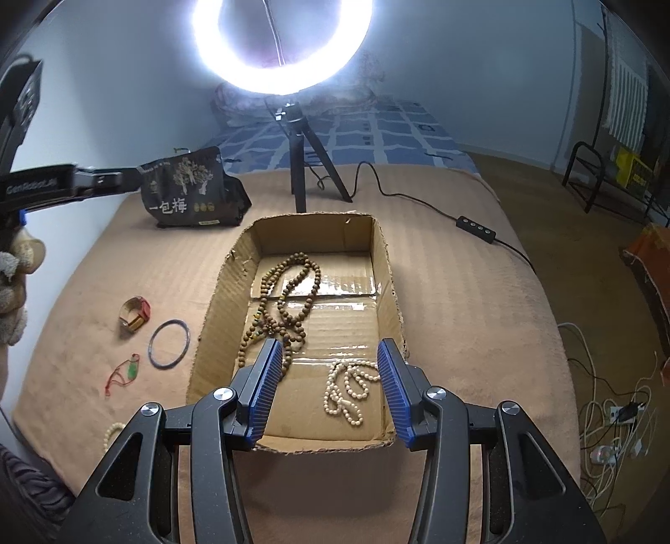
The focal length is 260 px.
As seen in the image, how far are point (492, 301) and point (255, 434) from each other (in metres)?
0.32

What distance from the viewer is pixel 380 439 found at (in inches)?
7.64

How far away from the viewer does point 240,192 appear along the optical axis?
428 mm

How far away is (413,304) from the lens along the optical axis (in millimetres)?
294

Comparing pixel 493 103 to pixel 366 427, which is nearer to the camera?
pixel 366 427

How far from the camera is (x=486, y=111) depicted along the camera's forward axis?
1163 millimetres

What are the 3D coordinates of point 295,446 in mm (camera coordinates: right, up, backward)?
(-27, -128, -165)

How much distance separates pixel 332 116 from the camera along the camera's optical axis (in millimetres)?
934

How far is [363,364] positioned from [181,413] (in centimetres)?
20.0

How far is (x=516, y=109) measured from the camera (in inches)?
42.10

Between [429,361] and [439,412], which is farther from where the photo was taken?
[429,361]

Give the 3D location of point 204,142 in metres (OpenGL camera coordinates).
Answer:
(-0.565, 0.609, -0.943)

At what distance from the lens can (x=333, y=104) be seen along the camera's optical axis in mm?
931

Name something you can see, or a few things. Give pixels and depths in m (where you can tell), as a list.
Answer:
- white bead necklace (350, 387)
- dark bangle (168, 344)
- black snack bag (189, 193): 0.408 m
- floor (558, 293)
- brown bead necklace (289, 293)
- pale bead bracelet (112, 431)

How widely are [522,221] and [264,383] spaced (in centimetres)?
125.8

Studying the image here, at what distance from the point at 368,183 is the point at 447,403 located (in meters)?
0.49

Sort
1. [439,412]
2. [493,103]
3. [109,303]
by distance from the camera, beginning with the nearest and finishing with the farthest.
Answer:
[439,412], [109,303], [493,103]

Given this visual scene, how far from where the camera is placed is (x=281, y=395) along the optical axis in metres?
0.23
